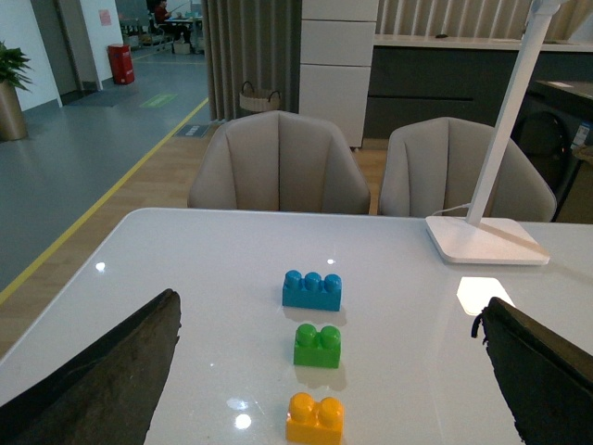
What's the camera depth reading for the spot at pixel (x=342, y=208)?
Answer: roughly 39.7 in
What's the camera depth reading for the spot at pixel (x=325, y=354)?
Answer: roughly 19.4 in
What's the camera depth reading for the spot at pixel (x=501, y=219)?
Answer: roughly 33.8 in
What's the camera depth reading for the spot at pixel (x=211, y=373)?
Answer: roughly 19.7 in
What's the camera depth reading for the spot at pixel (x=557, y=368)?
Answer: roughly 2.9 in
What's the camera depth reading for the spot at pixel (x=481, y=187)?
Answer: roughly 30.6 in
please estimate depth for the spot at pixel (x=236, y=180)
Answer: roughly 40.3 in
